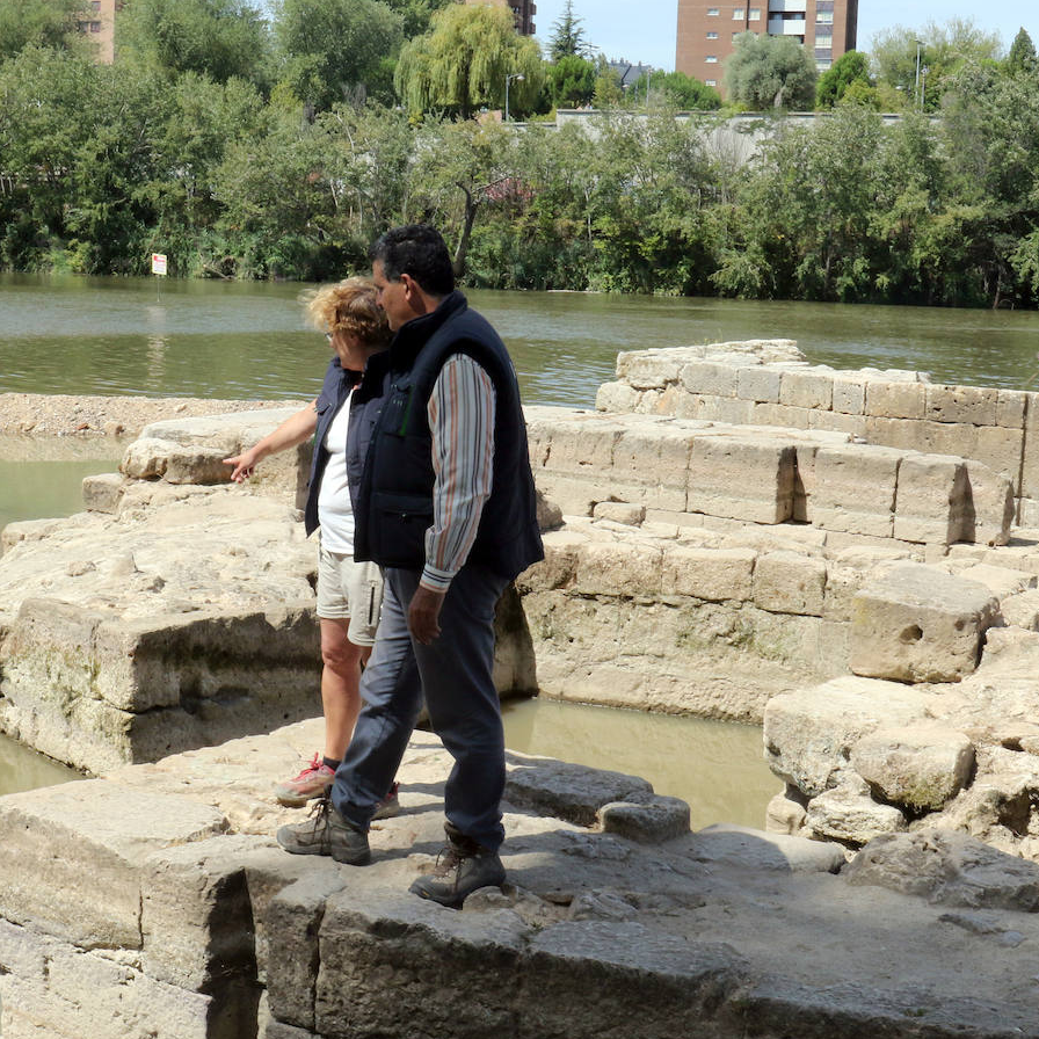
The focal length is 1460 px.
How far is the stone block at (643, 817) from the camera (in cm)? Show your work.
Edge pixels: (596, 817), (690, 817)
Physical size ≈ 28.9 cm
Apparent size = 690 − 596 = 94 px
Distance = focal length × physical size ÷ apparent size = 1460 × 28.9 ÷ 94 = 448.9 cm
